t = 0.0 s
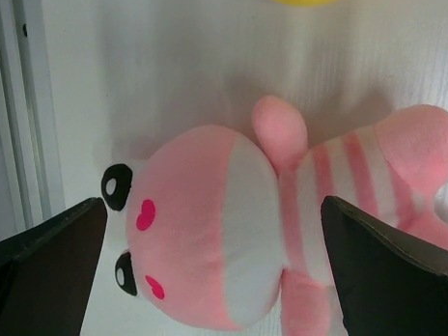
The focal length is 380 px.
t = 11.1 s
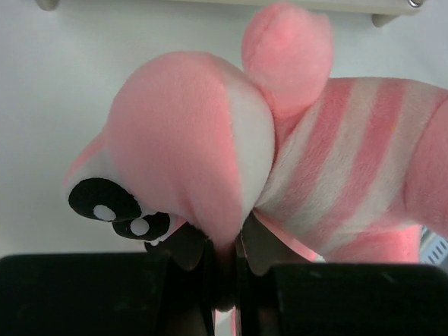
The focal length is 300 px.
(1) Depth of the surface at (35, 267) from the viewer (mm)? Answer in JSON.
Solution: {"value_mm": 34}
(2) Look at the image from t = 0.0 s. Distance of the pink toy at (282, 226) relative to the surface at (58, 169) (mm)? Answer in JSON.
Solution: {"value_mm": 174}
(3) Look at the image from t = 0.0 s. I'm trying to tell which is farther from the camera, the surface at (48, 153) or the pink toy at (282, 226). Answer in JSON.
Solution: {"value": "surface at (48, 153)"}
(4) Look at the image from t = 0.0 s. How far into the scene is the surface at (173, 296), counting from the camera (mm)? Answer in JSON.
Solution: {"value_mm": 194}
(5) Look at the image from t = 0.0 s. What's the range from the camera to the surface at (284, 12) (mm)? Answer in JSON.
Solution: {"value_mm": 216}
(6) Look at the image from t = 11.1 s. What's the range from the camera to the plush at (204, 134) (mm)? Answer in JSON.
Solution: {"value_mm": 91}
